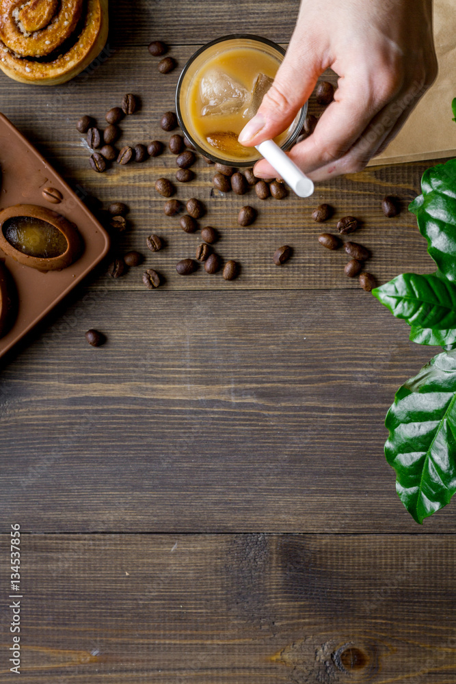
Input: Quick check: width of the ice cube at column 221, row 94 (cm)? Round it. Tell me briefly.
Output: Looks like 3 centimetres.
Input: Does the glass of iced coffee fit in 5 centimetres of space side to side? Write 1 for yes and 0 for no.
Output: 0
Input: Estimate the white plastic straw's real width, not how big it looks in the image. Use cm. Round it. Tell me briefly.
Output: It measures about 1 centimetre.
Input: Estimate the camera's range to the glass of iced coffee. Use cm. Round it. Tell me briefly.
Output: 48 centimetres or so.
